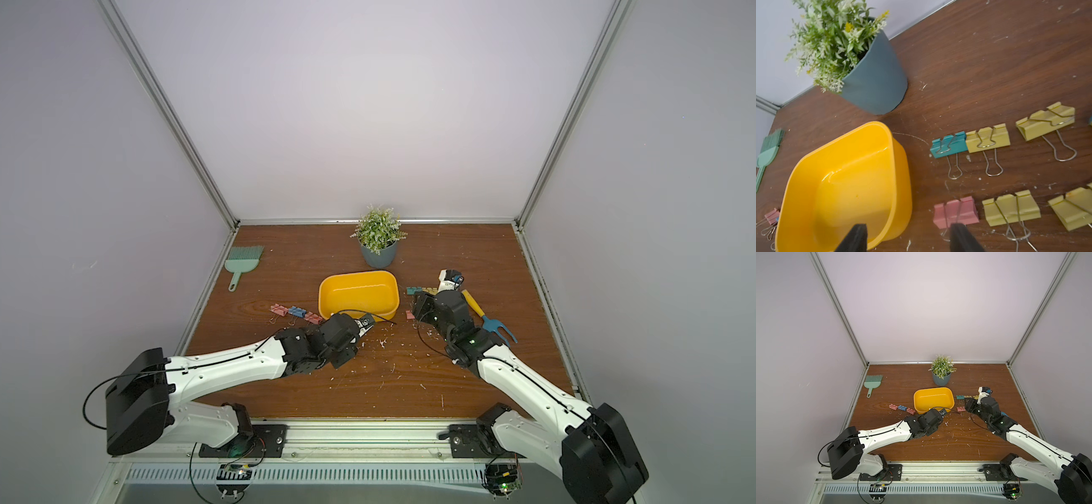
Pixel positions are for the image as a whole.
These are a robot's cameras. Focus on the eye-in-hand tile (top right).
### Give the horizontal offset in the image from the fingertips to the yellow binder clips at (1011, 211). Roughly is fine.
right 12 cm

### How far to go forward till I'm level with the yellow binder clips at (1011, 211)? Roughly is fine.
8 cm

